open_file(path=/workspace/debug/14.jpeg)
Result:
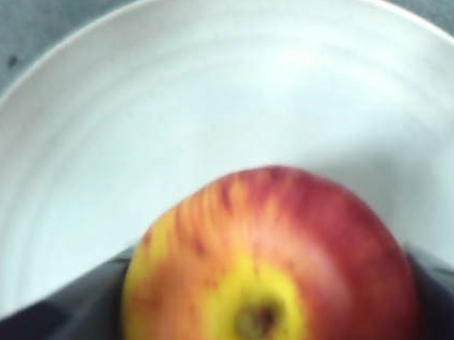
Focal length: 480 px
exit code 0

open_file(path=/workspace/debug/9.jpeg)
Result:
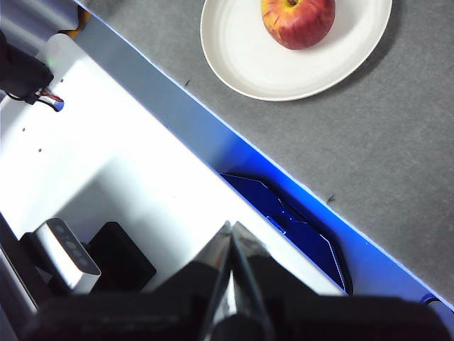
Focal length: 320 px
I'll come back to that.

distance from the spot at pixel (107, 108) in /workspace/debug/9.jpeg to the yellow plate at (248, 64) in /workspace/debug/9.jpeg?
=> 19.7 centimetres
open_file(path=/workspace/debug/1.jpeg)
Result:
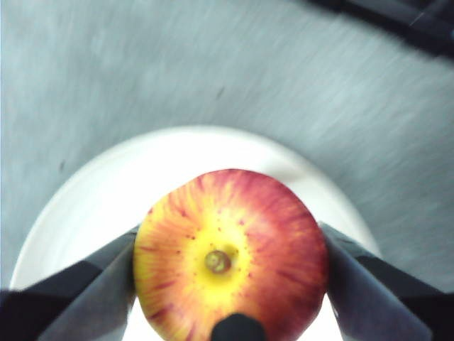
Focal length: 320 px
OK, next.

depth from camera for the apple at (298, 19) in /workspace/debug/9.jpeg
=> 30.7 centimetres
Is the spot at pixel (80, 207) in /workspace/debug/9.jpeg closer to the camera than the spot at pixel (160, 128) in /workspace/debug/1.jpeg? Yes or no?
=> no
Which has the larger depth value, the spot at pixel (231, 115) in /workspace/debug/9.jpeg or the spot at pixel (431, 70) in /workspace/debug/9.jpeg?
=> the spot at pixel (231, 115) in /workspace/debug/9.jpeg
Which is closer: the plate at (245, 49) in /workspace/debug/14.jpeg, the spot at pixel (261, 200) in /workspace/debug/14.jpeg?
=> the spot at pixel (261, 200) in /workspace/debug/14.jpeg
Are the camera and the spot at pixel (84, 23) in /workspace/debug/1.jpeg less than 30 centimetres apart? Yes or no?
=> yes
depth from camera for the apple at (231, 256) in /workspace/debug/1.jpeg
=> 9.4 centimetres
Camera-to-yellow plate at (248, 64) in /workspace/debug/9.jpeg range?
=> 36.7 centimetres
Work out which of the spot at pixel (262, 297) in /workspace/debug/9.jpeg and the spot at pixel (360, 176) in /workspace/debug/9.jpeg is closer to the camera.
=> the spot at pixel (262, 297) in /workspace/debug/9.jpeg
